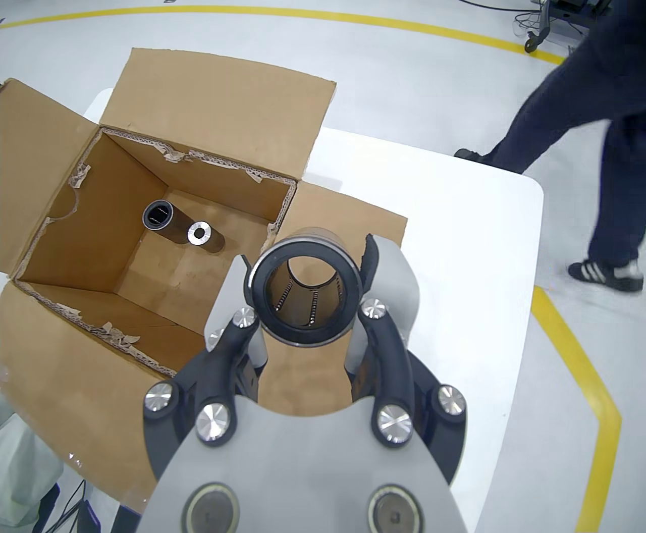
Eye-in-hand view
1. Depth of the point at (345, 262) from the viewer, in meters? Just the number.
0.096
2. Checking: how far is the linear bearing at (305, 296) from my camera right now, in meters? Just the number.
0.134
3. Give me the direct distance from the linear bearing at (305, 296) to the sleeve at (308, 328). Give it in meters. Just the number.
0.032
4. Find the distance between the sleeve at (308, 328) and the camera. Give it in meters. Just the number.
0.103
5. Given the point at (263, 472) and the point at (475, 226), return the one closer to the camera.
point at (263, 472)
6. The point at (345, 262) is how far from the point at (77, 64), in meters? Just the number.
2.768
